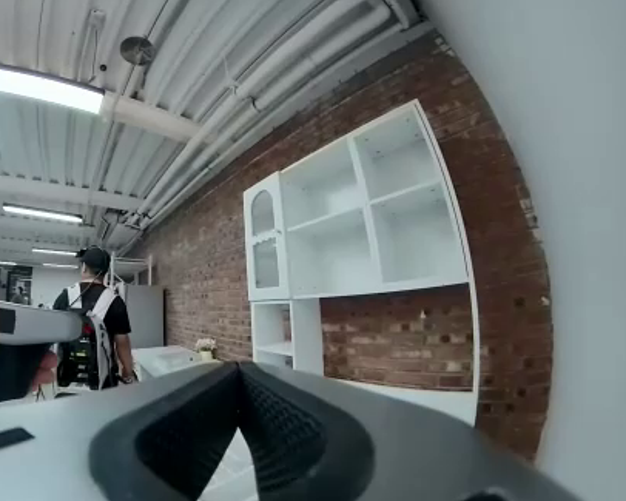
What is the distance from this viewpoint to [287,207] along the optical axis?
1183 mm

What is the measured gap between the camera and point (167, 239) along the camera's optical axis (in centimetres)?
271.2

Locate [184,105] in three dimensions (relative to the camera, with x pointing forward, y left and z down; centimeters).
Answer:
(156.0, 100.4, -125.1)

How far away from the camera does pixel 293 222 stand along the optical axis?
46.89 inches

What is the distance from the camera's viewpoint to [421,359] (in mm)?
1004

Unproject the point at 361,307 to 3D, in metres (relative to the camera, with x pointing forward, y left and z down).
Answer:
(1.199, -0.251, 0.284)

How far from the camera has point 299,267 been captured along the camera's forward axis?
45.33 inches

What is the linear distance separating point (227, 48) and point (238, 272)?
1678 millimetres

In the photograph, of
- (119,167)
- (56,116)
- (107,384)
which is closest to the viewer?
(107,384)

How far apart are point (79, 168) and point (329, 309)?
3.145 meters

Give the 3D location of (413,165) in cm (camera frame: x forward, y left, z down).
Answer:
(103.8, -46.5, -37.1)

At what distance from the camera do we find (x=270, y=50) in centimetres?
131.5

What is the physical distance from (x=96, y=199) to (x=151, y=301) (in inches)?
66.77

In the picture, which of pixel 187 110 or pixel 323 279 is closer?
pixel 323 279

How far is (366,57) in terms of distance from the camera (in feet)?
4.022

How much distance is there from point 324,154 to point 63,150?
2.739 m

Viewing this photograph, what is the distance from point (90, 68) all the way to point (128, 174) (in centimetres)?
152.9

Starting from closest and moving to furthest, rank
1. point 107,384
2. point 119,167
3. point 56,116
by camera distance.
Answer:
point 107,384 → point 56,116 → point 119,167

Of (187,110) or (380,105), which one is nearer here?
(380,105)

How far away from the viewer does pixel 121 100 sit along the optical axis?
3.868 ft

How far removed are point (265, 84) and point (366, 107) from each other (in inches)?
25.90

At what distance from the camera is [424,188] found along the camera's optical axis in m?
0.813

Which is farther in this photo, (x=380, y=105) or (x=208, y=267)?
(x=208, y=267)
